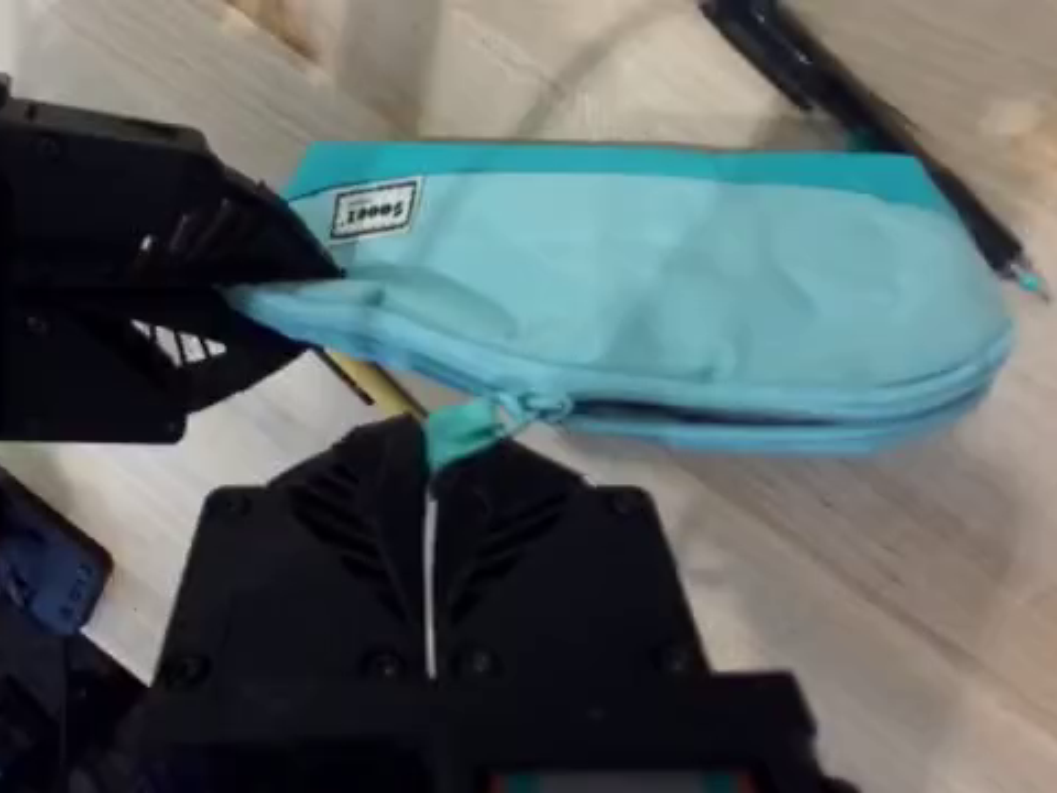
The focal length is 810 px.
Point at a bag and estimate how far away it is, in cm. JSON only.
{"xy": [732, 300], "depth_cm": 20.7}
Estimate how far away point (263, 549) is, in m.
0.15
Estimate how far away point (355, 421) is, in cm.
35.3
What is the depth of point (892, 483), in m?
0.28
